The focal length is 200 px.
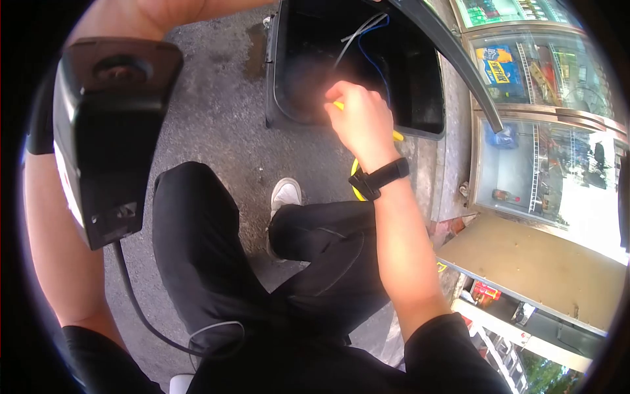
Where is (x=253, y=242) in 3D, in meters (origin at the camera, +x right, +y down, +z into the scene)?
(-0.256, 0.142, 0.653)

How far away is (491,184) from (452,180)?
1.588 feet

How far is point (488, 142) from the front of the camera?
1.021 metres

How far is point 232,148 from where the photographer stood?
57.0 centimetres

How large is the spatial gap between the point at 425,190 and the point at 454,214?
381 mm

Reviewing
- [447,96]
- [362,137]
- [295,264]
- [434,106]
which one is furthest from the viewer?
[447,96]

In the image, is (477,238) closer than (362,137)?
No

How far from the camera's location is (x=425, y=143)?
1008mm

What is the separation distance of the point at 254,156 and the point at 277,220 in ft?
0.738

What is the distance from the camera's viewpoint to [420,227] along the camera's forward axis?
240mm

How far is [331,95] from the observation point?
278 mm

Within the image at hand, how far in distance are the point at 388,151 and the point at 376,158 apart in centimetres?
1.8

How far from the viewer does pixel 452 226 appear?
125.5 centimetres

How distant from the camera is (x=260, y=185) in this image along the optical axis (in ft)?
2.078

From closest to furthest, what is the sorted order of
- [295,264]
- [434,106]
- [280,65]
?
[280,65], [434,106], [295,264]

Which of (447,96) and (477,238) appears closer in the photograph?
(447,96)

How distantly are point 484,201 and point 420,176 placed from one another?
68.9 cm

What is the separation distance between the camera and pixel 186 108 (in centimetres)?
46.9

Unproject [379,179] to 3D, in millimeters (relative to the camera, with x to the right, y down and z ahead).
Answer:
(62, -26, 234)

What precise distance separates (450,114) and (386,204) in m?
1.134

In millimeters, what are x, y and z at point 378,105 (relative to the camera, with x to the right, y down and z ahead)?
(65, -122, 229)

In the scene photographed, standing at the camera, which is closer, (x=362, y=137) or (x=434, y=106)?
(x=362, y=137)

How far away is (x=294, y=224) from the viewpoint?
51.7 cm
